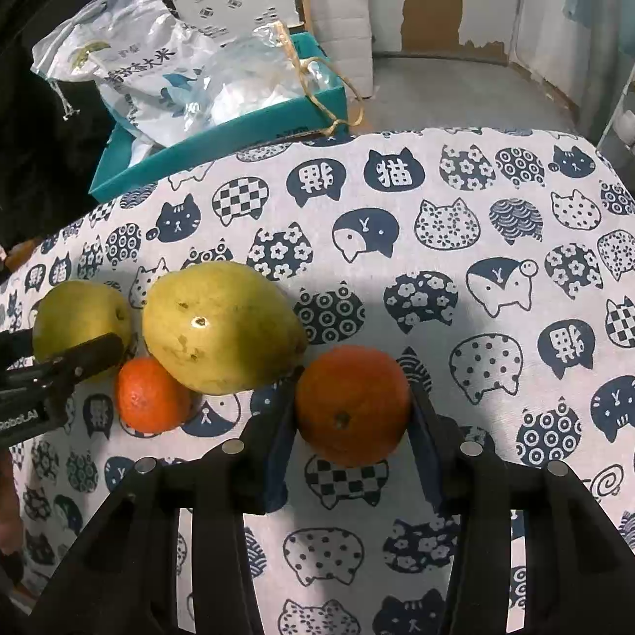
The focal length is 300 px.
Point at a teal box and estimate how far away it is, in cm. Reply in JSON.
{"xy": [276, 122], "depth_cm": 27.7}
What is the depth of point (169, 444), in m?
0.144
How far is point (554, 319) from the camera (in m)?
0.147
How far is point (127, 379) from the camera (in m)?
0.120
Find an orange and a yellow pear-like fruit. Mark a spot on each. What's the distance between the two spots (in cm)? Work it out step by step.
Orange: pixel (352, 402), depth ≈ 9.2 cm
Yellow pear-like fruit: pixel (222, 327), depth ≈ 11.0 cm
Offset in the image plane ≈ 5.6 cm
Depth offset = 11.0 - 9.2 = 1.8 cm
Straight-line distance = sqrt(offset in the image plane^2 + depth offset^2) = sqrt(5.6^2 + 1.8^2) = 5.9 cm
